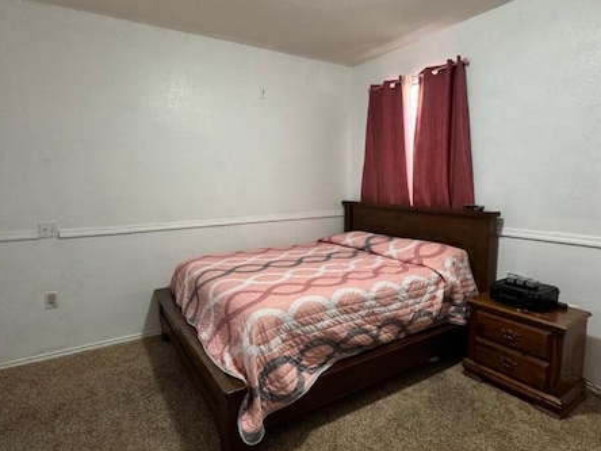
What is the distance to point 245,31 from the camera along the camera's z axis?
282cm

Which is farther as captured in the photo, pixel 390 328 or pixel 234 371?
pixel 390 328

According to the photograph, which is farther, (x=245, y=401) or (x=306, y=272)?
(x=306, y=272)

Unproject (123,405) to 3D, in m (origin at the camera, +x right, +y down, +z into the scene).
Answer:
(-1.02, 1.03, 2.01)

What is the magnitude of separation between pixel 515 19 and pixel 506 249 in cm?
160

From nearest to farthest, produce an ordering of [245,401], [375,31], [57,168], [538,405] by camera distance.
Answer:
[245,401]
[538,405]
[57,168]
[375,31]

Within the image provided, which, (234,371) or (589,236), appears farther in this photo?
(589,236)

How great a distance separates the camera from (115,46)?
254cm

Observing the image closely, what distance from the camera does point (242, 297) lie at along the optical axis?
74.9 inches

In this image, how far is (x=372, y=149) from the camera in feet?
11.5

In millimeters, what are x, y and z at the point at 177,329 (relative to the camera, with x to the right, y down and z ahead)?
(-778, 654, 2205)

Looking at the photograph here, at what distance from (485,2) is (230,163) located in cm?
227

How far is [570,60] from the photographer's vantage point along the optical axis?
7.17 feet

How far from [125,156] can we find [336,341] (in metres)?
2.08

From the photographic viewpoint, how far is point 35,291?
245 centimetres

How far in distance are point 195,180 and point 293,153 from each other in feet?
3.37

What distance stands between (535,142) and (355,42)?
5.56 feet

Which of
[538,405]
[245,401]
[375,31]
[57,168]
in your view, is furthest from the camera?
[375,31]

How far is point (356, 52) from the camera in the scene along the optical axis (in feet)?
11.0

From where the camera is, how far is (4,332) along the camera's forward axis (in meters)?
2.37

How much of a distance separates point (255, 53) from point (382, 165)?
5.23ft

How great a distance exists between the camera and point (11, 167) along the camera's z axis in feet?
7.53

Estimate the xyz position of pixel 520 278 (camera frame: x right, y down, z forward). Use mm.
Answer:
(1405, 334, 2308)
